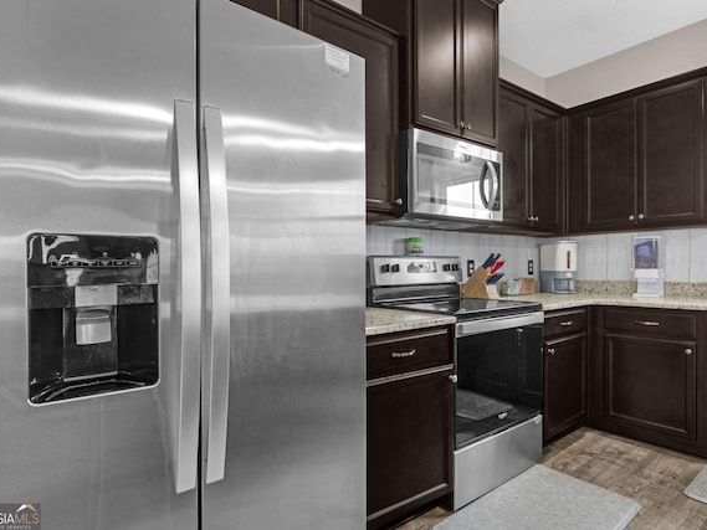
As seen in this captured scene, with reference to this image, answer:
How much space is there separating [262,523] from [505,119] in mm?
2692

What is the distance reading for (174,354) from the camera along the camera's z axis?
100 centimetres

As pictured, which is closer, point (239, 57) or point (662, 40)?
point (239, 57)

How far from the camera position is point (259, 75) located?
45.4 inches

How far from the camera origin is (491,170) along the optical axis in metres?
2.49

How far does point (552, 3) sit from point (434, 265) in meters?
1.84

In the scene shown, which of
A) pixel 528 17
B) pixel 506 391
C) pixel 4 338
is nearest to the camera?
pixel 4 338

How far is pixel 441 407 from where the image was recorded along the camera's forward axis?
6.02ft

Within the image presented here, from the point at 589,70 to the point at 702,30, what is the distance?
75 centimetres

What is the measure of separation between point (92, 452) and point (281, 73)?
1.07 meters

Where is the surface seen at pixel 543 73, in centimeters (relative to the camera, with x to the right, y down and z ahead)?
(170, -171, 368)

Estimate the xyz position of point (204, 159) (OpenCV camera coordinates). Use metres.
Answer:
(-0.37, -0.26, 1.03)

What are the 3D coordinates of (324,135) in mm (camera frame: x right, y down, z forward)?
(-88, -404, 1300)

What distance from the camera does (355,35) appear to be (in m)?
1.96

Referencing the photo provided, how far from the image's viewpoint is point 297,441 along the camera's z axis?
1237 mm

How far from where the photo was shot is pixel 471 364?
199 centimetres

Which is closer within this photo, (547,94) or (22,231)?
(22,231)

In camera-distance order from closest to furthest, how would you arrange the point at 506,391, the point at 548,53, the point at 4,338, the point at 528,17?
the point at 4,338
the point at 506,391
the point at 528,17
the point at 548,53

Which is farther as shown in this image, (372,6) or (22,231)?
(372,6)

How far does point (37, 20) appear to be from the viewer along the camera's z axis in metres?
0.87

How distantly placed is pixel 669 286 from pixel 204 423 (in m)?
3.36

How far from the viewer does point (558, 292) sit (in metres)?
3.34

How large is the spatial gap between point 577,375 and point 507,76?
2427mm
